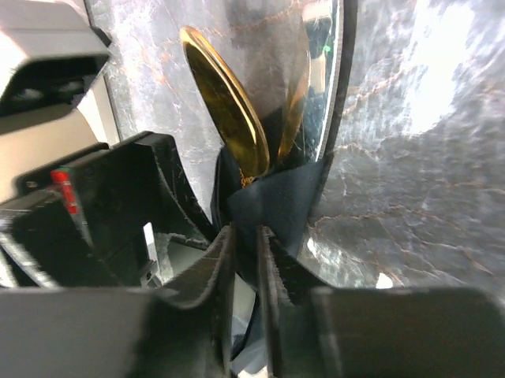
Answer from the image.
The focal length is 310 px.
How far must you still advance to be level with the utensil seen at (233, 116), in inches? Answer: Roughly 1.1 inches
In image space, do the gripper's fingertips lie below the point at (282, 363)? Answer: No
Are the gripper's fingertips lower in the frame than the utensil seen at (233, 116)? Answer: Yes
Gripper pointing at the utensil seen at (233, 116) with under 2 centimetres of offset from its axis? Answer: No
